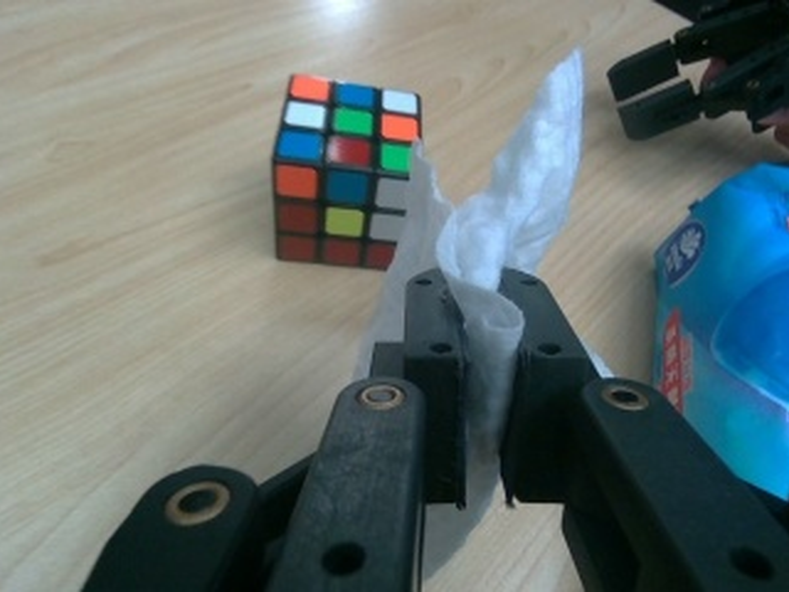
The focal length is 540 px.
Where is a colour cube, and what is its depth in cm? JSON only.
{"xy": [351, 124], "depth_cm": 21.0}
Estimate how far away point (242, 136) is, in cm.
28.0
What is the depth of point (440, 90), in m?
0.34
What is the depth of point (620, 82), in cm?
34.2
